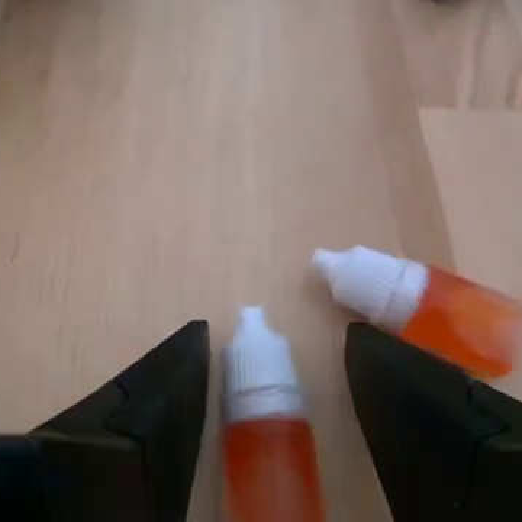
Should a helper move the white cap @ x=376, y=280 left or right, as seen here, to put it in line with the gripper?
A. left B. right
A. left
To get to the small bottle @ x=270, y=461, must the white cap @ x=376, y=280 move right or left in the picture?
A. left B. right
A. left
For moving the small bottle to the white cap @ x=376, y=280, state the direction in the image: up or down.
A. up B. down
A. up
